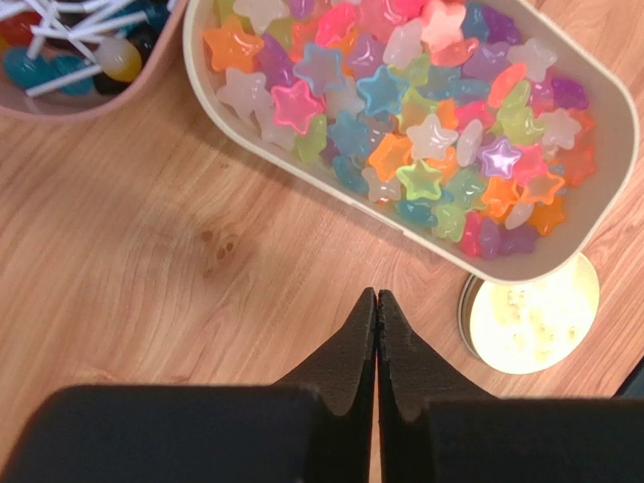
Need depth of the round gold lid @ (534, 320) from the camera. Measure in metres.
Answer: Somewhere near 0.258 m.
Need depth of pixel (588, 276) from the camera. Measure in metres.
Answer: Somewhere near 0.254 m.
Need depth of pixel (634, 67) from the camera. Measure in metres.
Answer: Somewhere near 0.231 m.
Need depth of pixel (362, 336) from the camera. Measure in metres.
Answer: Somewhere near 0.105 m.
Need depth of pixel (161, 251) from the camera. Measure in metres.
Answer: Somewhere near 0.231 m.
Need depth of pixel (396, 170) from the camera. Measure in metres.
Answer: Somewhere near 0.205 m.
